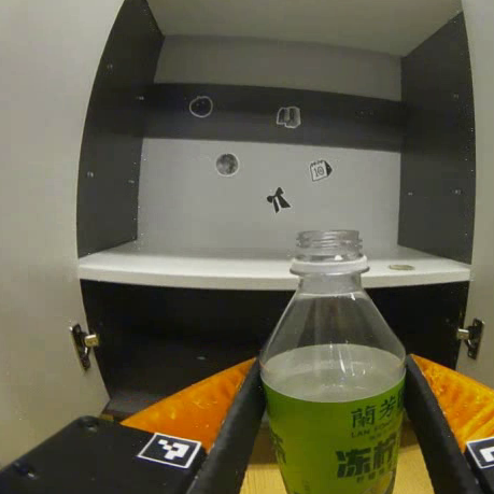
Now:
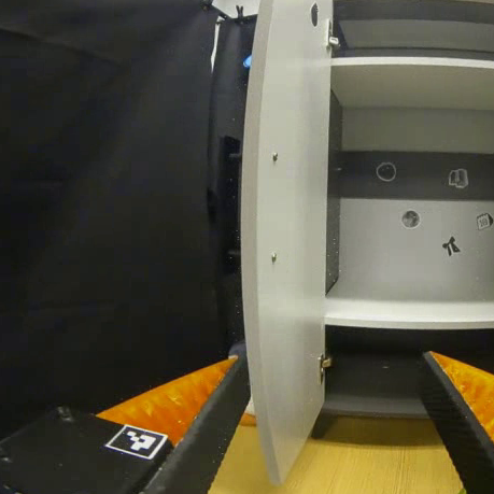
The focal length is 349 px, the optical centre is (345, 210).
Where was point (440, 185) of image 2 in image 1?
[267, 125]
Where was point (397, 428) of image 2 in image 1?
hidden
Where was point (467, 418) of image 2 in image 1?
on the gripper
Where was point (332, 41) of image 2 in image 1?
out of view
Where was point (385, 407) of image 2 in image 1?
hidden
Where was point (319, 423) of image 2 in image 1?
hidden
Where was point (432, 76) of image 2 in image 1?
out of view
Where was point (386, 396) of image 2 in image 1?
hidden
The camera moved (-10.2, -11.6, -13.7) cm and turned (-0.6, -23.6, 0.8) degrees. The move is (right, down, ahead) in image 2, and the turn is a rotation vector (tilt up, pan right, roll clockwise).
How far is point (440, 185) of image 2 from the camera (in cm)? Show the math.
Same point in image 1: (267, 125)
Lens distortion: too large to triangulate
Depth by eye ≈ 72.5 cm
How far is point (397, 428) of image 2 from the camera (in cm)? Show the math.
Same point in image 1: hidden, so can't triangulate
Depth by eye ≈ 57.8 cm
